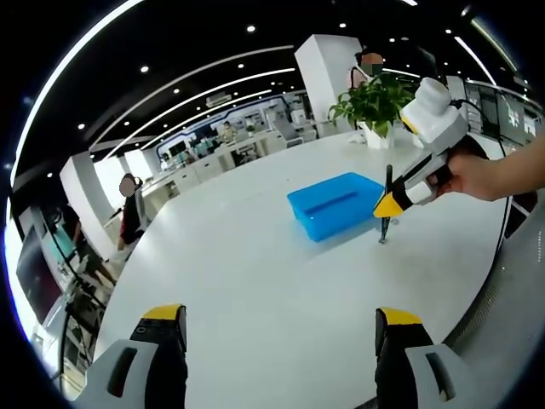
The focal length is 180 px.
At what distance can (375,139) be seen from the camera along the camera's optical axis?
650mm

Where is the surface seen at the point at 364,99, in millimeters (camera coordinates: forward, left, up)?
(520, -313, 470)

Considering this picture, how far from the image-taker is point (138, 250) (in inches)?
20.63

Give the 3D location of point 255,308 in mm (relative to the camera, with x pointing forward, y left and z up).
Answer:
(233, 38, -122)

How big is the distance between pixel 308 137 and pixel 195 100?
331.7 centimetres

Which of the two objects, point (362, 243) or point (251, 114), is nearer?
point (362, 243)

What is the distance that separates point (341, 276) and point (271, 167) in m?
0.663

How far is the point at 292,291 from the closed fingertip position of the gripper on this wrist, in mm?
132

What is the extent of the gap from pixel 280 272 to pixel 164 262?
34.0 cm

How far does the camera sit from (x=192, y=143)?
4101 mm

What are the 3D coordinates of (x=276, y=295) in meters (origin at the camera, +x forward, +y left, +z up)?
(0.243, 0.008, -0.104)

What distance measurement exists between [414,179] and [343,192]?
0.228 m

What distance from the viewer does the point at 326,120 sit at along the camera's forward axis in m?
2.497

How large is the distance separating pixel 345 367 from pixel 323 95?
3040mm

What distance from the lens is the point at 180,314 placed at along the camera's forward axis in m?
0.082

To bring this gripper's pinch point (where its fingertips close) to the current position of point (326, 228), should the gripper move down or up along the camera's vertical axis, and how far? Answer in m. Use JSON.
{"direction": "up", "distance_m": 0.047}

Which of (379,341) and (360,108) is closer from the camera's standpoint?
(379,341)

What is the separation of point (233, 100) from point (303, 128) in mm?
2806

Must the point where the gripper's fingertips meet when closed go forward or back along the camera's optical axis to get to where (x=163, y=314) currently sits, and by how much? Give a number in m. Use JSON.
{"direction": "back", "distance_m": 0.040}

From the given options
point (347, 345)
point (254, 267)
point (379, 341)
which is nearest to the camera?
point (379, 341)

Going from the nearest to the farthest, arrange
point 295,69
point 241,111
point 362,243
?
point 362,243
point 295,69
point 241,111

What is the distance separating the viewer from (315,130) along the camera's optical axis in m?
2.703

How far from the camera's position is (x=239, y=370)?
157mm

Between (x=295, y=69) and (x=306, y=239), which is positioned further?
(x=295, y=69)

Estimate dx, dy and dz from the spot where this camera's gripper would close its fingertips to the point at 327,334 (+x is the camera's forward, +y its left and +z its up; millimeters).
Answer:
(58, -48, -70)

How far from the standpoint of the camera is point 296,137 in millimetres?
2112

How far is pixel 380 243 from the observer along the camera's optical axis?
260mm
